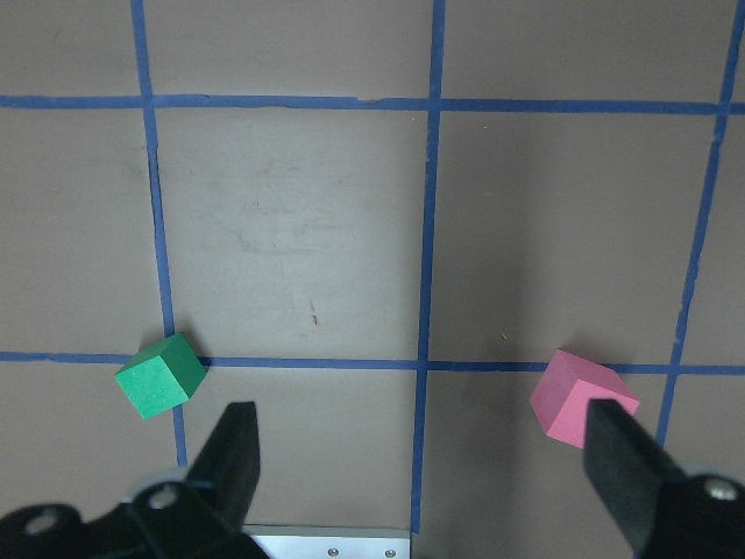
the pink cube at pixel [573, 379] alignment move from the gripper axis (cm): 14.5 to the right, 11.0 down
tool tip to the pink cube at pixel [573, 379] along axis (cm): 29.3
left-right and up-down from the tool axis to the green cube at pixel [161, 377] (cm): 20.7 to the left, 10.9 down
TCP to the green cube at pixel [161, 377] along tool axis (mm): 286
